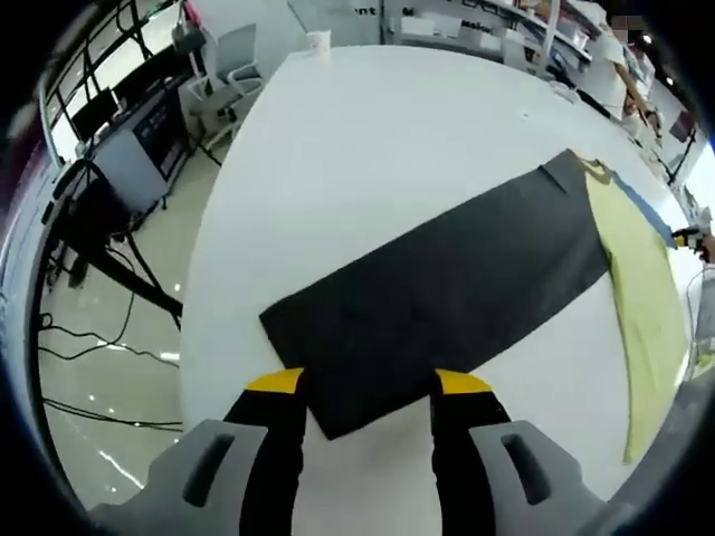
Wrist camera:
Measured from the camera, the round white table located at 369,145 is 22.3cm away.
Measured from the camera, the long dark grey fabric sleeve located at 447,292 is 14.9cm away.
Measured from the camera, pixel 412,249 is 16.4cm away.
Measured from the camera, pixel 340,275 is 15.6cm away.
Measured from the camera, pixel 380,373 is 12.6cm away.
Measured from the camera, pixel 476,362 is 12.7cm away.
